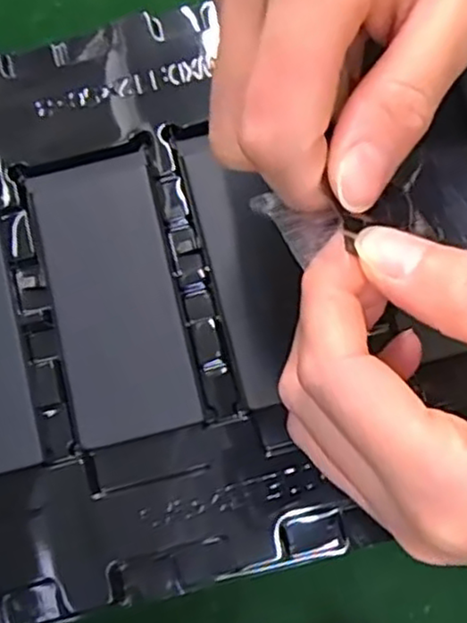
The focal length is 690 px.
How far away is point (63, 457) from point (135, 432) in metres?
0.028

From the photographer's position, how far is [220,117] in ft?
0.600

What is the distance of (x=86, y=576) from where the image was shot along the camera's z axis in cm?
24.0

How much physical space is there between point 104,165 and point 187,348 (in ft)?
0.262

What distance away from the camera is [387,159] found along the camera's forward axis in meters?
0.168

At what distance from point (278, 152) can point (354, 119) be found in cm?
2.2

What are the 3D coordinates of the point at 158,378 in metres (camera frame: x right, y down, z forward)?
(-0.028, 0.025, 0.260)

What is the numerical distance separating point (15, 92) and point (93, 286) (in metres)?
0.083

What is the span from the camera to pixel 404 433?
15.4 cm

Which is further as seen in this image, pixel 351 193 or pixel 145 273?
pixel 145 273

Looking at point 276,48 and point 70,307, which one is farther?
point 70,307

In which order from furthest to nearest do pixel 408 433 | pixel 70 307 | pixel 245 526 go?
1. pixel 70 307
2. pixel 245 526
3. pixel 408 433

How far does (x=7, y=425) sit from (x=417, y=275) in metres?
0.168

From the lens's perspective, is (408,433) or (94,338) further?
(94,338)

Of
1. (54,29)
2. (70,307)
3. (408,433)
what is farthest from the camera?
(54,29)

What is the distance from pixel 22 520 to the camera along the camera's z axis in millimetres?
249

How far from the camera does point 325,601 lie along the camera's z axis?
294 mm

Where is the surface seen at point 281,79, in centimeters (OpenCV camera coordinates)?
(1.1, -5.2, 15.6)

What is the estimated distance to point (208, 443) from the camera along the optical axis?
251mm

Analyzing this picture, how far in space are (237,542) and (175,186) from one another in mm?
136

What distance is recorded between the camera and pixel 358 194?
0.551 ft

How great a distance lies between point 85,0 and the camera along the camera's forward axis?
1.188 ft

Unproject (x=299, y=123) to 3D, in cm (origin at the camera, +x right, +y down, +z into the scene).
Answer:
(1.5, -4.3, 15.8)
